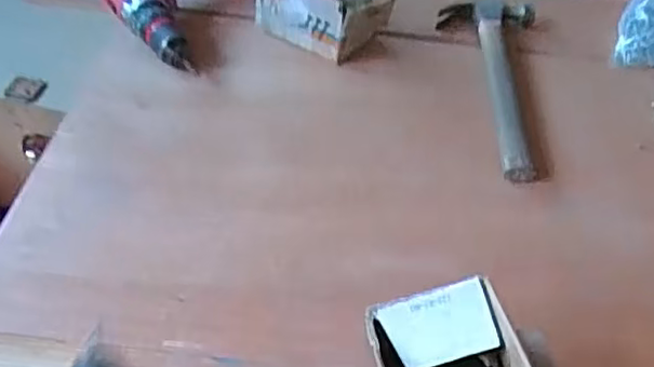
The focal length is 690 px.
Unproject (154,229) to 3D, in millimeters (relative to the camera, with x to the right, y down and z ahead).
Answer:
(-156, 41, 620)

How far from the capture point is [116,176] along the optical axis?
2.132 ft

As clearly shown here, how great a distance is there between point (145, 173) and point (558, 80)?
19.27 inches

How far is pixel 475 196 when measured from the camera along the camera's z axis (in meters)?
0.664

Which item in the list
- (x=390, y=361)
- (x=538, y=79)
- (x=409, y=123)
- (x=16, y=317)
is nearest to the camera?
(x=390, y=361)

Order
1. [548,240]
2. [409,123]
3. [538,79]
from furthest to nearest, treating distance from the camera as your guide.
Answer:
[538,79]
[409,123]
[548,240]

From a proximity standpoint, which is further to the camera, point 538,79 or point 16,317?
point 538,79

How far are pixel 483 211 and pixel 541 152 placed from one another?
119mm

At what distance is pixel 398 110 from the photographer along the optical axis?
743 mm

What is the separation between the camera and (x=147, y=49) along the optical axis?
773 mm

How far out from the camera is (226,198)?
649 mm

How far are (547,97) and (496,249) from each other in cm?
25.4

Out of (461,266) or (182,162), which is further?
(182,162)

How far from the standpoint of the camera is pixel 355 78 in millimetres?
786

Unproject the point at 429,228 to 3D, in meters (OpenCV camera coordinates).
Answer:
(0.095, 0.042, 0.635)

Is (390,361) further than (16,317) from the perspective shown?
No

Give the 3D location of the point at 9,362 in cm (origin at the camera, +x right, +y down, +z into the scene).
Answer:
(-25.1, 14.1, 54.4)

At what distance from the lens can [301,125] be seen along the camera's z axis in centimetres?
72.3

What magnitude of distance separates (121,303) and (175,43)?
320mm

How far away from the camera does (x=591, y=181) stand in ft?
2.313

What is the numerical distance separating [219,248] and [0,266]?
0.605 feet

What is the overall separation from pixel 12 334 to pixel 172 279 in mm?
131

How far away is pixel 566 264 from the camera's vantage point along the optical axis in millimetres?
617
